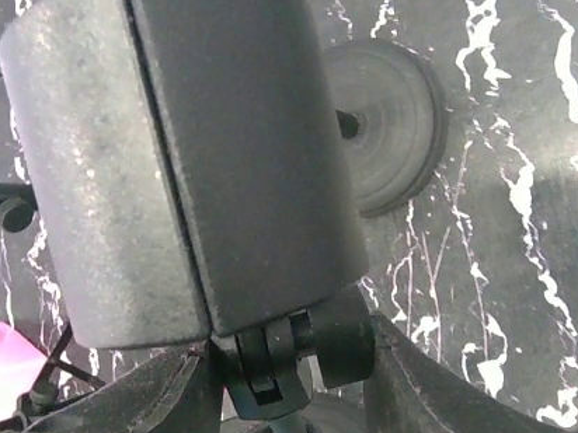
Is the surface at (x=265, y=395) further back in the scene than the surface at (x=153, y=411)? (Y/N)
Y.
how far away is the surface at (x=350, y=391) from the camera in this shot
Estimated at 14.9 inches.
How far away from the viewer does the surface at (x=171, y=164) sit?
Approximately 3.7 inches.
